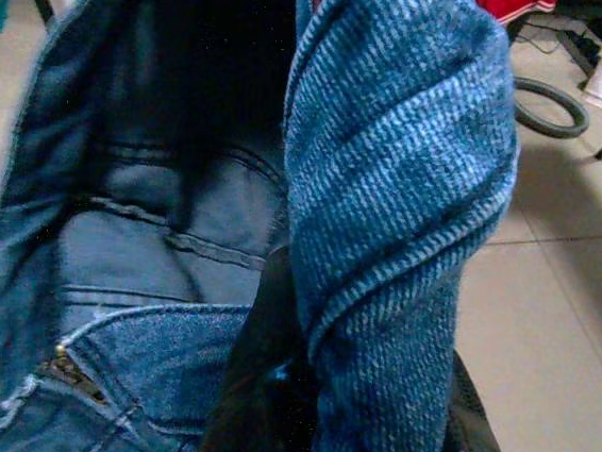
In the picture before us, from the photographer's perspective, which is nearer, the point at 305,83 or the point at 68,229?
the point at 305,83

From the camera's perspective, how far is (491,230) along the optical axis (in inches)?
2.31

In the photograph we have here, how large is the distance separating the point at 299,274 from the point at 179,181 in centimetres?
11.9

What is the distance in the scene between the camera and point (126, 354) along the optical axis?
0.115 m

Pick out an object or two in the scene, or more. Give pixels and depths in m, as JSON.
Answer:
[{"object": "jeans", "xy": [385, 194], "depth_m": 0.055}]

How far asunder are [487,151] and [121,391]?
112mm

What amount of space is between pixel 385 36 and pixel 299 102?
1.5 cm

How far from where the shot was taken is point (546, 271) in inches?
39.78

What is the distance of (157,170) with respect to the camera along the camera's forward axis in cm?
16.4

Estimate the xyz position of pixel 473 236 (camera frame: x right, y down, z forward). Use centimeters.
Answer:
(2.3, 0.1, 5.7)

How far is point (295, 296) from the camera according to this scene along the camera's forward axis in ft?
0.215

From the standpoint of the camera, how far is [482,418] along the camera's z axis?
0.064 metres

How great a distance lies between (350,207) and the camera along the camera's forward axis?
56mm

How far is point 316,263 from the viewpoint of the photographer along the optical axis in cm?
5.9

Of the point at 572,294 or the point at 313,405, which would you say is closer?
the point at 313,405

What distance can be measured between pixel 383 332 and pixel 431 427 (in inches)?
0.55

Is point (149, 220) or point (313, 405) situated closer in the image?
point (313, 405)

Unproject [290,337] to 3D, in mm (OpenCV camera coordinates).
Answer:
(-2, 16, 62)
